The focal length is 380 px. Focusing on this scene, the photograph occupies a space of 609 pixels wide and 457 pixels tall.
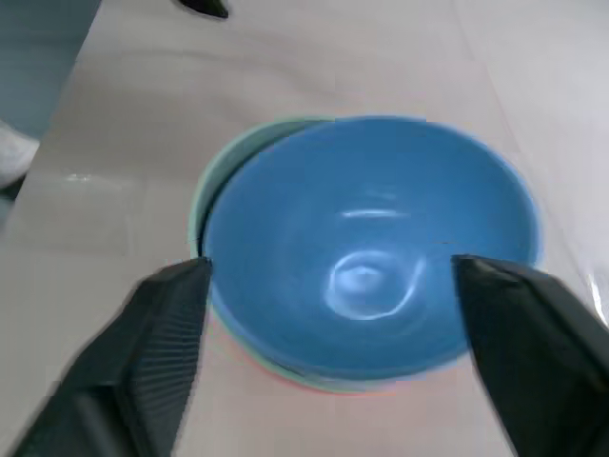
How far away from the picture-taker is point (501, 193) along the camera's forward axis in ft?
0.542

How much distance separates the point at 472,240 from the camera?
0.574ft

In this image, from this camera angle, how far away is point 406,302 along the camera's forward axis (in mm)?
188

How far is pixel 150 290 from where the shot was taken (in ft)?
0.244

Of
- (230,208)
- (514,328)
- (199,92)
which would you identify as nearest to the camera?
(514,328)

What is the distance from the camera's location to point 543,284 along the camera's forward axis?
0.070m

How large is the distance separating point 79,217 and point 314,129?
0.148 m

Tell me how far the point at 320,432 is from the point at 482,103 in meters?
0.315

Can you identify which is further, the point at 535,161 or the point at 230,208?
the point at 535,161

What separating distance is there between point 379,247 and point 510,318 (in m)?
0.126

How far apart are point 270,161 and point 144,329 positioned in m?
0.126

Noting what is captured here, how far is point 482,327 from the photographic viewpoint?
85 millimetres

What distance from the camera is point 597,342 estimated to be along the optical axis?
2.31 inches

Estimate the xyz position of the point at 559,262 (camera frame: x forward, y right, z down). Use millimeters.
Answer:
(271, 190, 24)

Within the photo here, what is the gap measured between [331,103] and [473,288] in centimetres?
25.4

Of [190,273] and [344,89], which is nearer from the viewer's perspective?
[190,273]

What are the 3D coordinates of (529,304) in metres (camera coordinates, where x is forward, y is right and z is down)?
(0.069, 0.042, 0.014)

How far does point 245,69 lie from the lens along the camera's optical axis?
12.28 inches

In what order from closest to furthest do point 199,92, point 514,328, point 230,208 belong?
point 514,328
point 230,208
point 199,92

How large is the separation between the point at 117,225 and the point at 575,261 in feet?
1.040

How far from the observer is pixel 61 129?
250 mm

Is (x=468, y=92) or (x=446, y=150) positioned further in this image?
(x=468, y=92)

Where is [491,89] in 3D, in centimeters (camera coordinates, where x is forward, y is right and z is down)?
(35.8, 18.5, -13.5)
